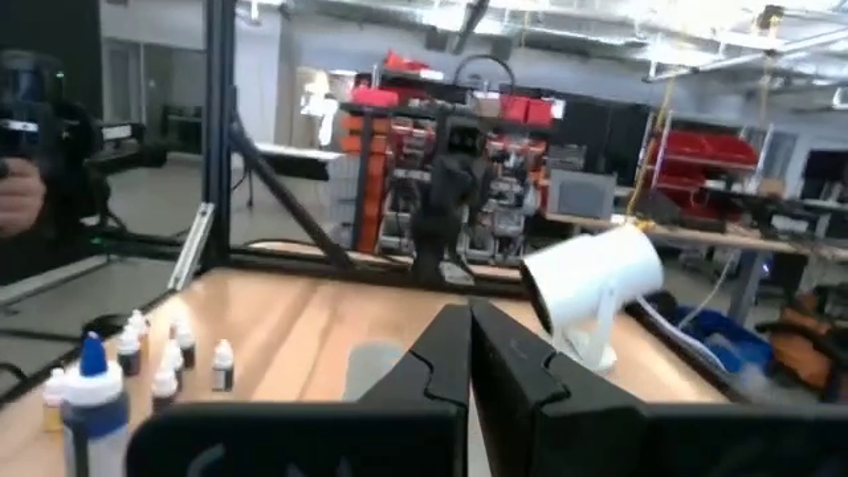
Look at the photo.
Relative to the TCP, is the bottle at (x=96, y=404) off to the right? -> Nope
What is the remaining forward travel for the fingers to reach the bottle at (x=96, y=404)? -> Approx. 108 mm
